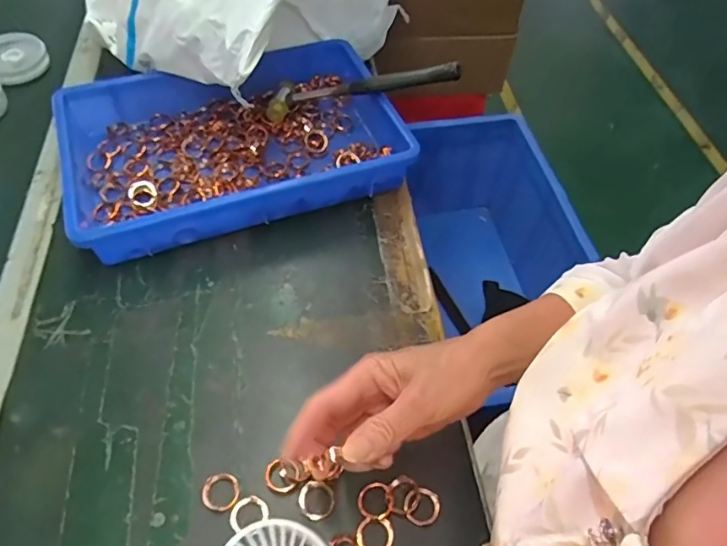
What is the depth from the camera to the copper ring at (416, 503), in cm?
41.0
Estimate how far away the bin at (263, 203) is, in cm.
61.6
